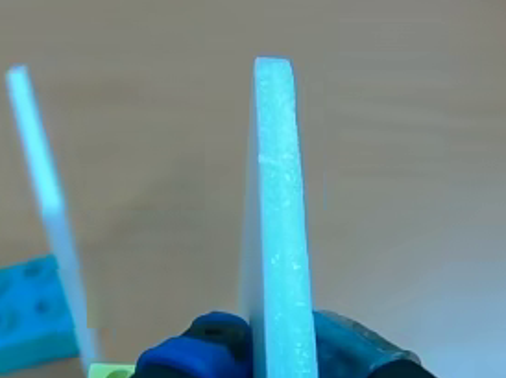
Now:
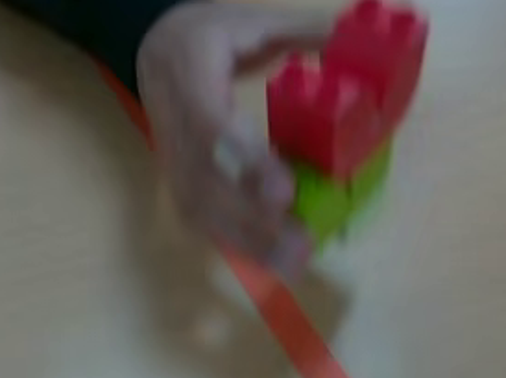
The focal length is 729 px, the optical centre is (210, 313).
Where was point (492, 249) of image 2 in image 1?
out of view
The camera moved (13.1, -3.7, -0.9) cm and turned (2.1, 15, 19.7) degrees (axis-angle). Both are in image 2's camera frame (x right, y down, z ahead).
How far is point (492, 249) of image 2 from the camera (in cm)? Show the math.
Match in image 1: out of view, so can't triangulate
Depth by eye ≈ 37.0 cm
